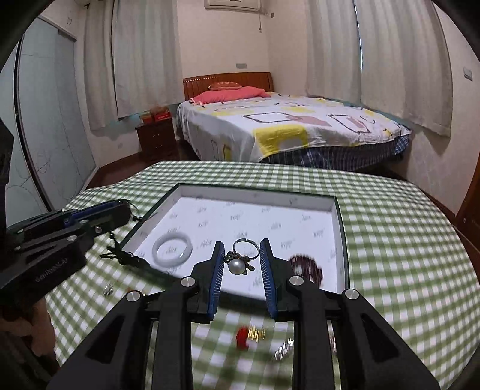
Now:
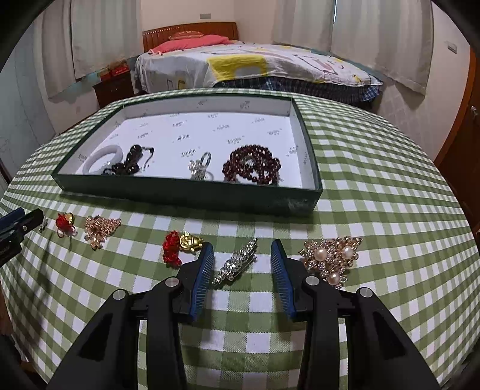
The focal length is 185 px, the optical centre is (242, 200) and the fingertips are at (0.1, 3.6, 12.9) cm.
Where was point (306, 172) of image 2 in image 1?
[341, 282]
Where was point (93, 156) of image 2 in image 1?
[160, 240]
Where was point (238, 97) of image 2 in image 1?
[288, 194]
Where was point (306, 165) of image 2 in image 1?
[342, 276]
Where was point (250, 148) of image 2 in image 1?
[301, 259]
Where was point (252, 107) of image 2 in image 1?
[300, 203]
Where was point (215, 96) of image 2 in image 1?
[268, 191]
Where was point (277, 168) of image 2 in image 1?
[320, 279]
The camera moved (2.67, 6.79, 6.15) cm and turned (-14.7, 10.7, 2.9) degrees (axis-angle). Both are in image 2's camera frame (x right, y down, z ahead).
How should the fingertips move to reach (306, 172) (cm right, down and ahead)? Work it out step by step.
Same point in image 1: (341, 282)
Lens distortion: too large to triangulate
Depth ≈ 16.7 cm
Right of the camera ≈ 6.1 cm
Down from the camera ≈ -2.7 cm
Offset = (right, down, depth) - fingertips = (6.1, -2.7, 16.7) - (0.1, 3.6, 12.9) = (6.0, -6.3, 3.8) cm
Between the fingers? no
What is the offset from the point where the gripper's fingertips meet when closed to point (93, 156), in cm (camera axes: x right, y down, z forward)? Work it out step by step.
Same point in image 1: (160, 240)
Lens distortion: too large to triangulate
Depth ≈ 20.5 cm
Right of the camera ≈ -22.5 cm
Down from the camera ≈ -6.7 cm
Offset = (right, down, depth) - fingertips = (-22.5, -6.7, 20.5) - (0.1, 3.6, 12.9) = (-22.6, -10.3, 7.6) cm
Between the fingers? no
